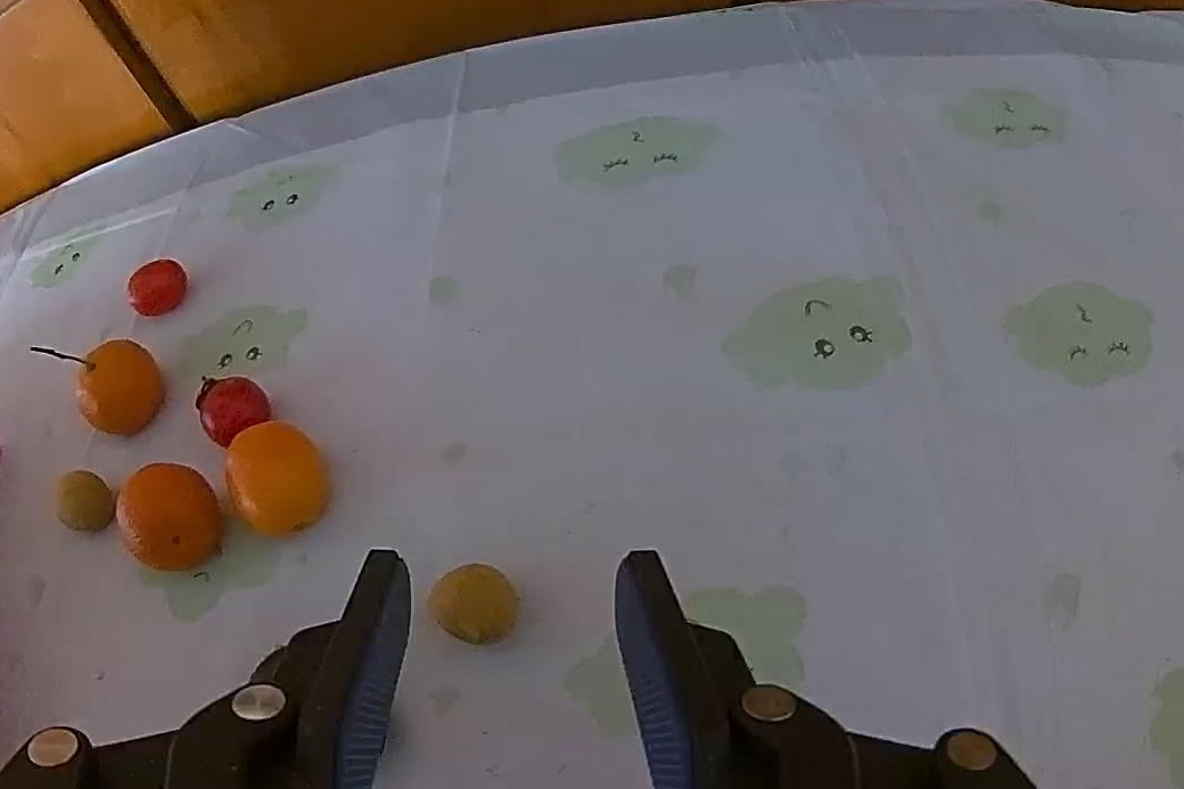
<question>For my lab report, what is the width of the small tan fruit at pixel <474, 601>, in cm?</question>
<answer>~2.6 centimeters</answer>
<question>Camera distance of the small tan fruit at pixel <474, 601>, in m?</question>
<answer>~0.186 meters</answer>
